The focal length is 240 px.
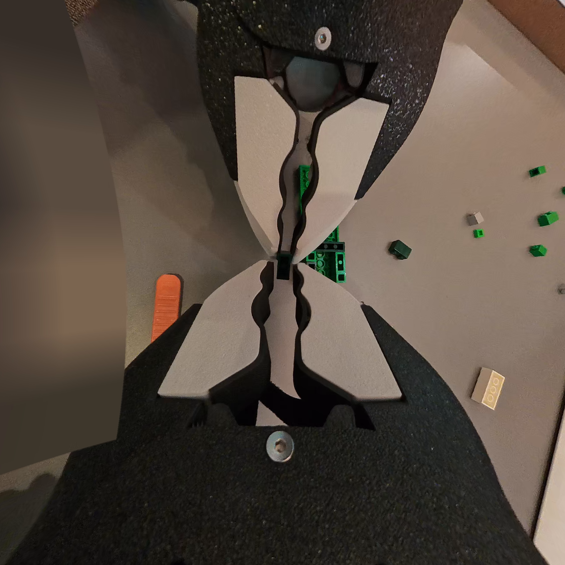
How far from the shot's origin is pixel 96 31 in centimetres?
16.8

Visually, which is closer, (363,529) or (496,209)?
(363,529)

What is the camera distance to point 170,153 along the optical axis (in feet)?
0.577

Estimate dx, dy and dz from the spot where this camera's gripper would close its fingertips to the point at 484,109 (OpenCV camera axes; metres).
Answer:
(0.213, -0.172, 0.106)

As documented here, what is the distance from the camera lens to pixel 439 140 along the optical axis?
0.769ft

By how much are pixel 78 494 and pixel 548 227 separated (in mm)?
409

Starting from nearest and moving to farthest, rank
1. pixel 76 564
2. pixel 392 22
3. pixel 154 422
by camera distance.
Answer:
pixel 76 564 < pixel 154 422 < pixel 392 22

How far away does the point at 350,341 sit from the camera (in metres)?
0.079

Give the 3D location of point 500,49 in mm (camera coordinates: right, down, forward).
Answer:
(239, -255, 260)

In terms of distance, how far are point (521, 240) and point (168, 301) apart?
0.348 m

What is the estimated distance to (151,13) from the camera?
17.8 centimetres

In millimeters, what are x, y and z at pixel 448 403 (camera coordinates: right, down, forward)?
(43, 31, 61)

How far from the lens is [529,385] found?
242 mm

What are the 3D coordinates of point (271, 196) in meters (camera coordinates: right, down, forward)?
(-0.006, -0.044, 0.123)

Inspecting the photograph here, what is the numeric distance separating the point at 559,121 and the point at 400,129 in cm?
34.2

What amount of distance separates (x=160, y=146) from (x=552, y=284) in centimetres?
40.5

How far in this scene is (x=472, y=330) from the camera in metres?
0.230

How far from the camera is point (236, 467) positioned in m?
0.046

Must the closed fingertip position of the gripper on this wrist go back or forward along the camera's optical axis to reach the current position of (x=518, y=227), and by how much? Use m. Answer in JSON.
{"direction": "forward", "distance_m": 0.108}

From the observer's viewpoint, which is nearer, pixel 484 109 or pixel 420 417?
pixel 420 417

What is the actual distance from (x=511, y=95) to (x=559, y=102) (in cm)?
7.4

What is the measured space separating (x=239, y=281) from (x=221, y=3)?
0.326 feet

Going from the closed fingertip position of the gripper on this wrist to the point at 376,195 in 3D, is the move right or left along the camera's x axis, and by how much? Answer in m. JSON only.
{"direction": "right", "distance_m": 0.085}

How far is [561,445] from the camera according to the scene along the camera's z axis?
24.1 cm

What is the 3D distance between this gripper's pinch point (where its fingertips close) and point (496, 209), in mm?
253

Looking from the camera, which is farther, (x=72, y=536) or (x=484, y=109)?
(x=484, y=109)

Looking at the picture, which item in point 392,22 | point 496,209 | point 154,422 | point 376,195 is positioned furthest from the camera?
point 496,209
